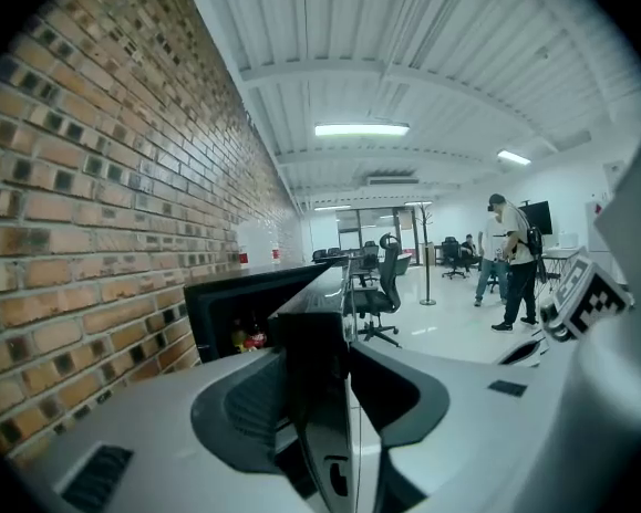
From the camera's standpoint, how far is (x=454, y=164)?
115.44 inches

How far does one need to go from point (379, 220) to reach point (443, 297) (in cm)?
266.3

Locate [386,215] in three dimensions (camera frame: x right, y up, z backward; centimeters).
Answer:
(188.5, 118.0, -450.3)

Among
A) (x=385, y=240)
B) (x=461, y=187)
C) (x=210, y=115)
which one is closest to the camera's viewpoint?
(x=210, y=115)

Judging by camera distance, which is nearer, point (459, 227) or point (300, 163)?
point (300, 163)

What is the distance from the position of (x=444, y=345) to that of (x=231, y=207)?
90.10 inches

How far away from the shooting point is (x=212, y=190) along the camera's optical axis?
2.464ft

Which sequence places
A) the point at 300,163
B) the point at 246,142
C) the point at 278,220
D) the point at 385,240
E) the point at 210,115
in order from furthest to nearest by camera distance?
the point at 300,163, the point at 278,220, the point at 385,240, the point at 246,142, the point at 210,115

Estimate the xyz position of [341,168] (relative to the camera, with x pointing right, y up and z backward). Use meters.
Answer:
(0.494, 2.064, -3.640)

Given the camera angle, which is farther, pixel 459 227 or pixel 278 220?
pixel 459 227

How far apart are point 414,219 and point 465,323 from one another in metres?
3.513

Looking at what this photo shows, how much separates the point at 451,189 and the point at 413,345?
4.954m

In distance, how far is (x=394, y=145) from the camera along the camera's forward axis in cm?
271.9

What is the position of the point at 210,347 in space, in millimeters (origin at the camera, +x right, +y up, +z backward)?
(-199, -167, -249)

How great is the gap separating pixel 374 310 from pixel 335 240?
3.295 metres

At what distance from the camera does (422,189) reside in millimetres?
4205

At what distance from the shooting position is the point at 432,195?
4.406 meters

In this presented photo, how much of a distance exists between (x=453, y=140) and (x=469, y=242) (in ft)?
9.506

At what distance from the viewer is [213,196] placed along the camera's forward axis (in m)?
0.760

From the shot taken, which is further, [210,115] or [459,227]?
[459,227]

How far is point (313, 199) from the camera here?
14.819 feet

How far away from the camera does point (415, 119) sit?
1.937 meters

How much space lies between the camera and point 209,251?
71.9cm
